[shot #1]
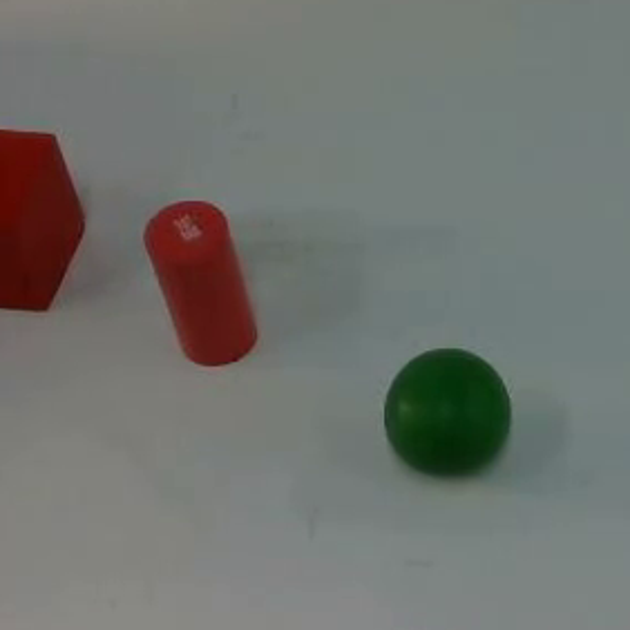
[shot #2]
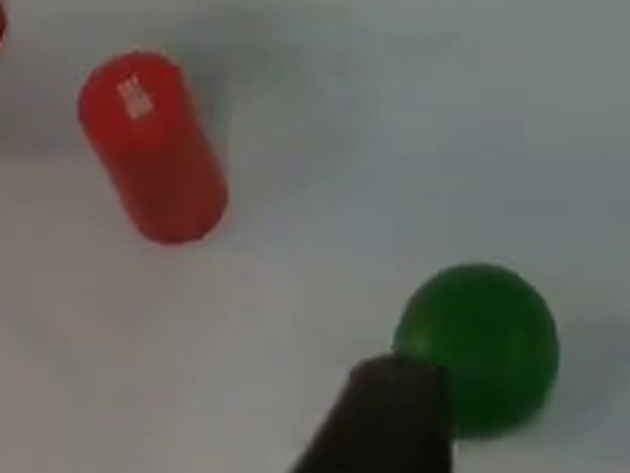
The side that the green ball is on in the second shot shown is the right.
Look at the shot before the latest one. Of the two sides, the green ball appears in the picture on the right.
